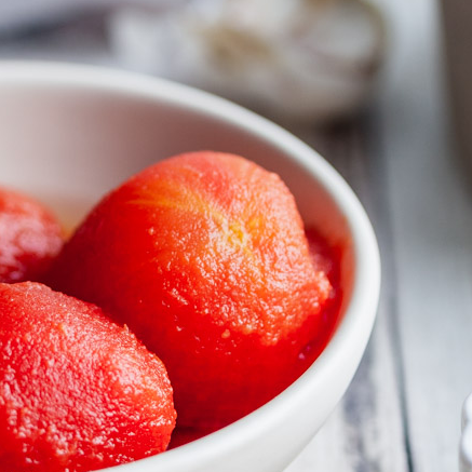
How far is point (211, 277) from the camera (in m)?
0.76
